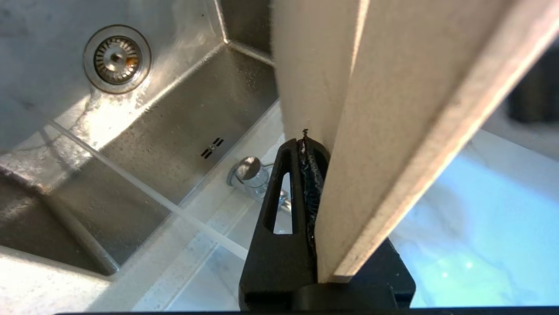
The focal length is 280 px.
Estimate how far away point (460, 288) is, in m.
0.471
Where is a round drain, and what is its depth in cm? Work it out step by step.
Pixel: (117, 54)
Endpoints: (117, 25), (117, 93)
Size in the image = 93 − 25 = 68 px
Actual size ≈ 11.3 cm
Depth = focal length × actual size / size in the image = 280 × 11.3 / 68 = 46.5 cm
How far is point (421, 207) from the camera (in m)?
0.552
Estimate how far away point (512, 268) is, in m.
0.483
